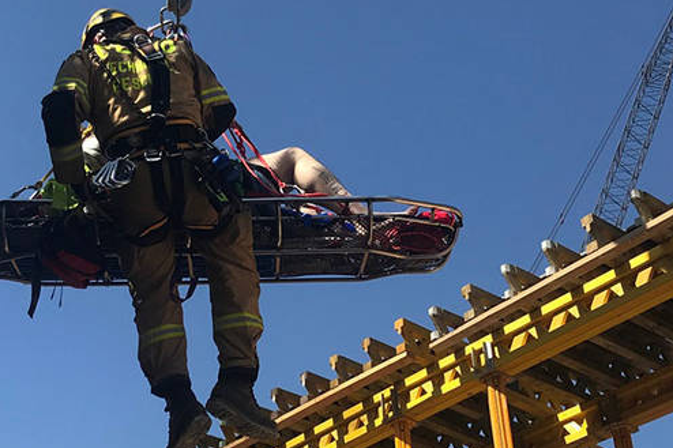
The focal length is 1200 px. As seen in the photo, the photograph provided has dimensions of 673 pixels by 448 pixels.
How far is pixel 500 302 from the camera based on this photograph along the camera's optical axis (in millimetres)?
13965

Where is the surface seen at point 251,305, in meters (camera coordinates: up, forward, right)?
(-1.07, 15.62, -1.12)

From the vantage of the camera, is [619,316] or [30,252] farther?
[30,252]

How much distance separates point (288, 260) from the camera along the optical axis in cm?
1752

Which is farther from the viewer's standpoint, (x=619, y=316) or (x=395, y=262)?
(x=395, y=262)

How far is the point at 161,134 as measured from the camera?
48.2ft

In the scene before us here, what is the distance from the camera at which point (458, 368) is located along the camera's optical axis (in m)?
14.4

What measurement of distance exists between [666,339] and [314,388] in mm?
4493

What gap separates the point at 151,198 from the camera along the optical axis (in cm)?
1481

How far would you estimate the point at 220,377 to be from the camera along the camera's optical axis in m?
15.3

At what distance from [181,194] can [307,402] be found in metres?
3.28

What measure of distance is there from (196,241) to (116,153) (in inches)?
71.4

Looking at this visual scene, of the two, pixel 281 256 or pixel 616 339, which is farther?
pixel 281 256

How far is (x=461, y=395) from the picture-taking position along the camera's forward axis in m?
14.4

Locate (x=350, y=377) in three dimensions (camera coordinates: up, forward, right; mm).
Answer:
(-1991, 15413, 182)

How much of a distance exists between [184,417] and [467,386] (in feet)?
12.4

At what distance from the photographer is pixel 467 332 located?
14175 millimetres

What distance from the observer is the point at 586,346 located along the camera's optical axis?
14792mm

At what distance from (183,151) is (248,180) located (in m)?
1.84

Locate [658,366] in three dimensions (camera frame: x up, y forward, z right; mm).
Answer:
(-1787, 15067, 4002)

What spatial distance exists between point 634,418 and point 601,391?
527 mm
